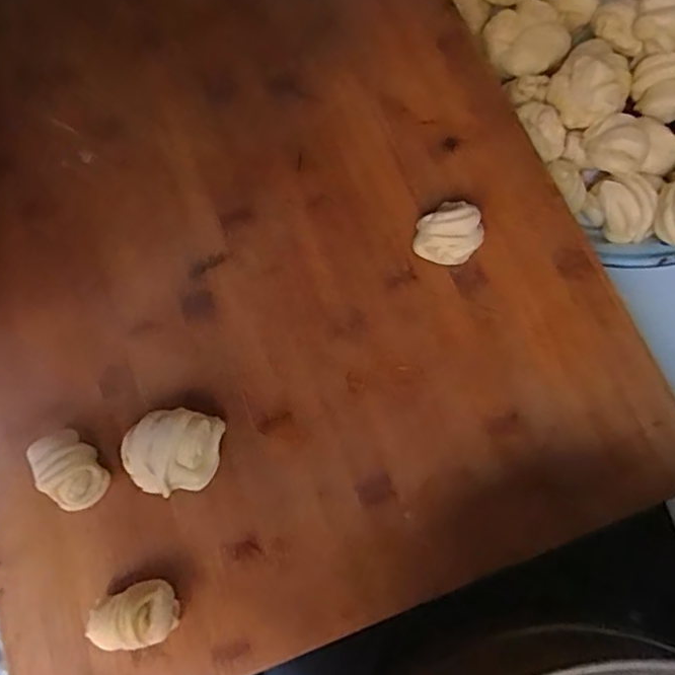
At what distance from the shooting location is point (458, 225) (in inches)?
13.57

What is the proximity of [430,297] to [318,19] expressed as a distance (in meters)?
0.224

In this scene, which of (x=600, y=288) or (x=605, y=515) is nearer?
(x=605, y=515)

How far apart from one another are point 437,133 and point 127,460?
0.284 m

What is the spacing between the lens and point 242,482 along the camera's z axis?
0.348 meters

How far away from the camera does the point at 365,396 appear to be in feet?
1.167

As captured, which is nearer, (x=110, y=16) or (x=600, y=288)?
(x=600, y=288)

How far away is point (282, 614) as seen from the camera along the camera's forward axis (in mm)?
330

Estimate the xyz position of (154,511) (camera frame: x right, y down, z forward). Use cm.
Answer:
(-10.5, 10.0, 34.7)

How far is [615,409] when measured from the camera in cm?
34.7

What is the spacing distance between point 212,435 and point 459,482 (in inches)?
5.66

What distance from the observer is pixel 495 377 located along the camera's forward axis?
355 millimetres

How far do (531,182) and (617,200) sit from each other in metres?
0.074

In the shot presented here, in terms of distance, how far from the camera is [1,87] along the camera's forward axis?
0.418 metres

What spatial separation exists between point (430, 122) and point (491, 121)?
4.1cm

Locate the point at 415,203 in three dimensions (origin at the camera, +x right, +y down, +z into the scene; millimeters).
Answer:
(51, -89, 385)

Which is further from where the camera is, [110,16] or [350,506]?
[110,16]

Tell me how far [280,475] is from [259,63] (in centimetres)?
28.3

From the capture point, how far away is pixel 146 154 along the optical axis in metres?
0.399

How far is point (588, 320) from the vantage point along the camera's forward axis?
35.9cm

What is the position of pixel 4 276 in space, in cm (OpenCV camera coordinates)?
(-22.0, -4.1, 38.9)

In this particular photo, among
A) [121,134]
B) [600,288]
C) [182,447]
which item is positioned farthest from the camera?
[121,134]

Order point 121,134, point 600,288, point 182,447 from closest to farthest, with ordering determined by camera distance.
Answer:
point 182,447, point 600,288, point 121,134
